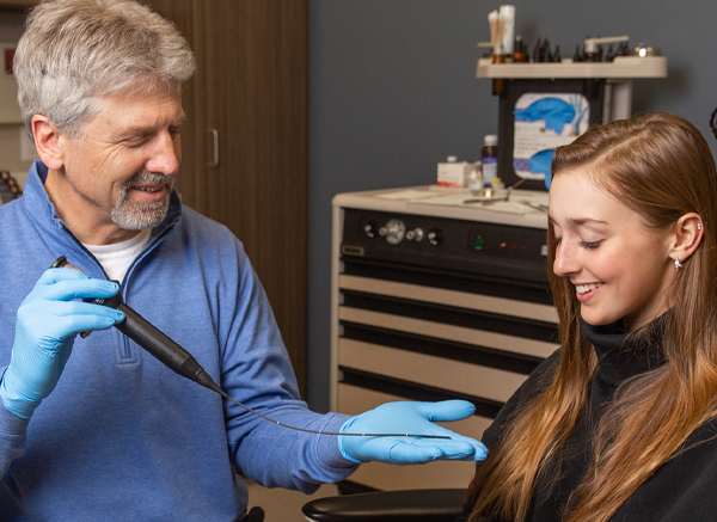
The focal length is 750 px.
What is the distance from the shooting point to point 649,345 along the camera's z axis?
1.03 meters

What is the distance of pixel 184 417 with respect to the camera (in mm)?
1213

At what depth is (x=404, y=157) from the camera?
2.79 meters

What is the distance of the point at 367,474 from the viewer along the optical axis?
2340 mm

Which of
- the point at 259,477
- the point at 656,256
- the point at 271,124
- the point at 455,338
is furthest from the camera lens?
the point at 271,124

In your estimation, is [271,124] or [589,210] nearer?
[589,210]

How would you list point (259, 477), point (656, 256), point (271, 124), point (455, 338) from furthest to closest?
1. point (271, 124)
2. point (455, 338)
3. point (259, 477)
4. point (656, 256)

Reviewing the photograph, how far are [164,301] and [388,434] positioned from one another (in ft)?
1.44

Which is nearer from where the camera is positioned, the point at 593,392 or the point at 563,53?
the point at 593,392

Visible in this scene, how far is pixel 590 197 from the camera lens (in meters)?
1.04

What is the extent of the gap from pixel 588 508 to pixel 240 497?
1.94 feet

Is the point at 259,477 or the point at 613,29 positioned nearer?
the point at 259,477

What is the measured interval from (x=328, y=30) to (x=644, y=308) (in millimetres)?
2089

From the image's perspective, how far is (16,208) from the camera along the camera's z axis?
1.20 meters

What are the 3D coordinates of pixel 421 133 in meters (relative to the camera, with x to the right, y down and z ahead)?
(0.23, -0.47, 2.74)

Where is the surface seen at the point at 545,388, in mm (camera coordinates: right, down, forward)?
(314, 215, 1263)

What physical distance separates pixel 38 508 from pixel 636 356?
89cm

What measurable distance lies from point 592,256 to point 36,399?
2.53ft

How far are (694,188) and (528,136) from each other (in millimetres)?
1294

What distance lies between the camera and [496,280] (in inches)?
79.2

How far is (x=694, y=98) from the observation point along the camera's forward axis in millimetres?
2219

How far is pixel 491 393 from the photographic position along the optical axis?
205cm

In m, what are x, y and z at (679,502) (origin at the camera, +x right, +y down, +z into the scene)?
(0.39, 0.29, 0.92)
